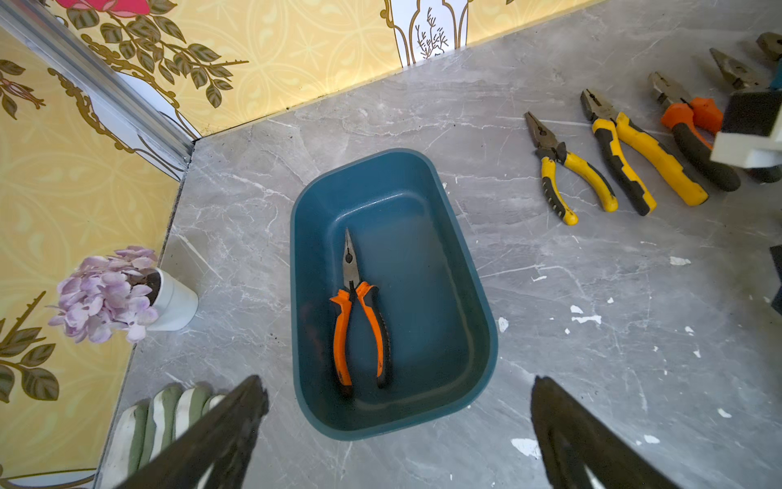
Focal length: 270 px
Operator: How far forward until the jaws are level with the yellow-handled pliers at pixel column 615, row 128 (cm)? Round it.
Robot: The yellow-handled pliers at pixel column 615, row 128: 27 cm.
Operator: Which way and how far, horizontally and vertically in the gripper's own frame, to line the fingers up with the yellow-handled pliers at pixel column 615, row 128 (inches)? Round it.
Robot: It's 10 in to the right and 2 in up in the gripper's frame.
